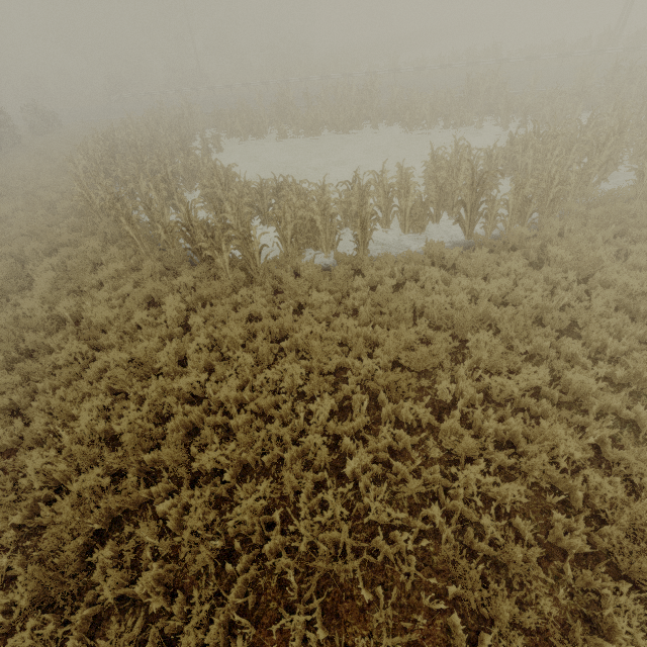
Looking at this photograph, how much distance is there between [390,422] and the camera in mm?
5379

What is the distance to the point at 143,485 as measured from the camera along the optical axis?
4871 mm

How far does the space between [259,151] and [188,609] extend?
21385 mm

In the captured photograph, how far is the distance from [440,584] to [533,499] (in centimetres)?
179

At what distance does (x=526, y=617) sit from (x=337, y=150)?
1976cm

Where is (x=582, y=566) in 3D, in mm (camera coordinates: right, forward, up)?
(3043, 3797, -2854)

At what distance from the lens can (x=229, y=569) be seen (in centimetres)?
400

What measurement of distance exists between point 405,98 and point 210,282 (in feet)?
70.1

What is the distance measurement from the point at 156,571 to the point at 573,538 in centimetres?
502

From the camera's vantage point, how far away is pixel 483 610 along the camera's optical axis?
340 cm

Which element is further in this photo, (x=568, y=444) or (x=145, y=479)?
(x=145, y=479)

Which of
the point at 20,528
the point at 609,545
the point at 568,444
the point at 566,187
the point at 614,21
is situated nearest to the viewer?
the point at 609,545

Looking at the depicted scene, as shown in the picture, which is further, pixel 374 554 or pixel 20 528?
pixel 20 528

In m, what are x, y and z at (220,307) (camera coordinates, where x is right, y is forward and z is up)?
(-2.36, 7.44, 0.36)

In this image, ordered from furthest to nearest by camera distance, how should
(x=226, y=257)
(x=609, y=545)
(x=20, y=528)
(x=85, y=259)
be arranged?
(x=85, y=259) → (x=226, y=257) → (x=20, y=528) → (x=609, y=545)

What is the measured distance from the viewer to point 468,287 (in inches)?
288

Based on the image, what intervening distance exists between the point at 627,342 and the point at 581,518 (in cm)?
348

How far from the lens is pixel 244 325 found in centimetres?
681

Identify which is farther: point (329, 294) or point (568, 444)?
point (329, 294)

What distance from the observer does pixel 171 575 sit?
407 cm

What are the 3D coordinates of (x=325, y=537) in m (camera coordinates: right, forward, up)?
(0.02, 4.02, -2.66)
